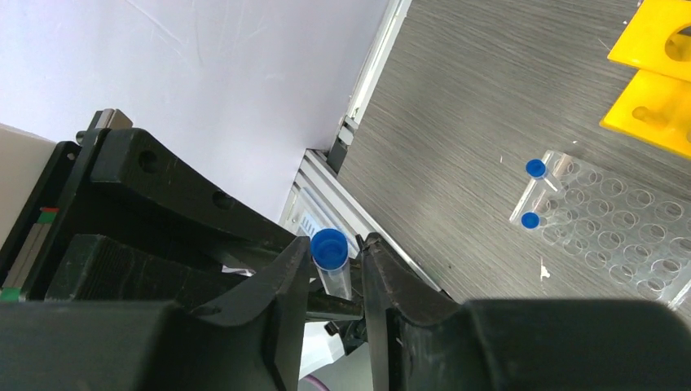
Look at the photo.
Q: Which is at a greater distance from the camera, point 323,48 or point 573,92? Answer in JSON.
A: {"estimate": "point 323,48"}
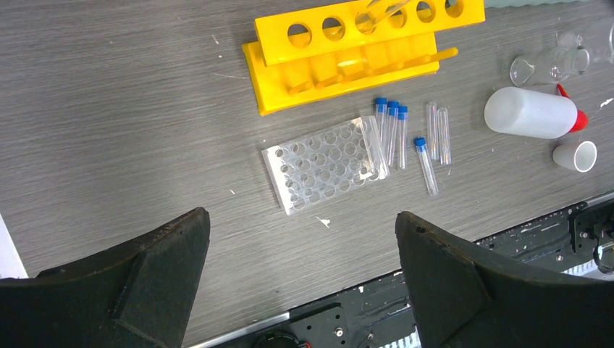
Q: Which is at a greater distance from the camera, point 381,60 or point 523,267? Answer in JSON.
A: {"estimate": "point 381,60"}
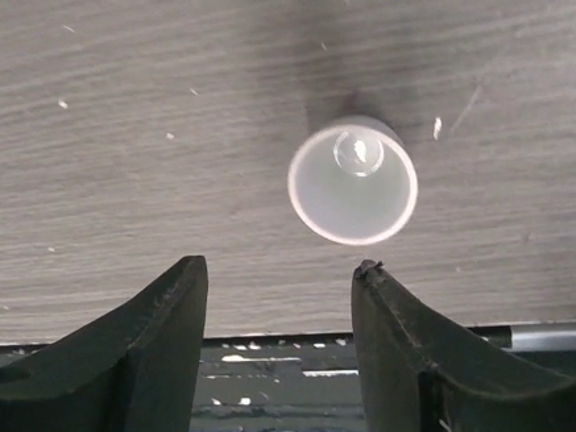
Q: Which is at a greater distance from the camera, point 218,427 or point 472,140? Answer in JSON.
A: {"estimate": "point 218,427"}
